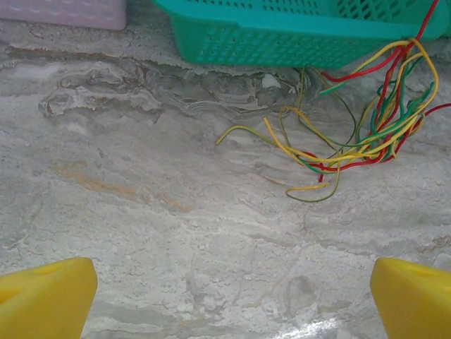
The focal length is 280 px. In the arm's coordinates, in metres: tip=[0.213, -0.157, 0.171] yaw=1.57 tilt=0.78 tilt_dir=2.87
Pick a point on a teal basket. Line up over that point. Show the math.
Teal basket: at (282, 39)
Where the gripper would land: (186, 263)
Offset right in the picture ~ 0.065 m
Offset up in the picture ~ 0.182 m
Picture right, in the arm's axes = (cos(yaw), sin(yaw)) = (cos(1.57), sin(1.57)) = (0.001, 1.000)
Picture up, in the arm's axes = (-sin(yaw), cos(yaw)) = (-1.000, 0.001)
Move = offset right * picture right + offset up * picture up = 0.065 * (0.001, 1.000) + 0.182 * (-1.000, 0.001) = (-0.182, 0.065) m
Target = tip + move = (0.213, -0.157) + (-0.182, 0.065) = (0.031, -0.092) m
Length of the move = sqrt((-0.182)**2 + 0.065**2) = 0.193 m
Already lined up (within 0.02 m)? 0.193 >= 0.02, so no
